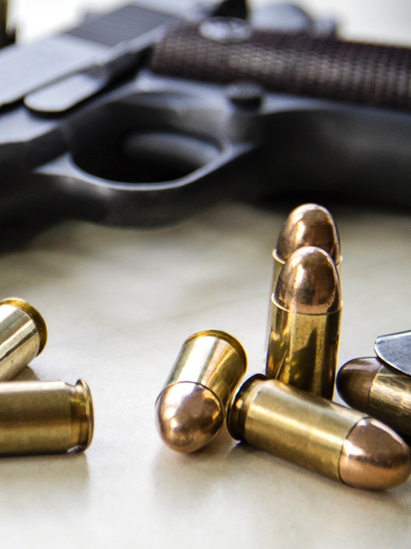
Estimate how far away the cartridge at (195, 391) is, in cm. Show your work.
Endpoints: (228, 333), (173, 450)
Physical span ≈ 2.1 cm
Span in the image = sqrt((228 - 173)^2 + (450 - 333)^2) = 129 px
Focal length ≈ 2270 px
Distance from the camera = focal length * physical span / span in the image = 2270 * 2.1 / 129 = 37.0 cm
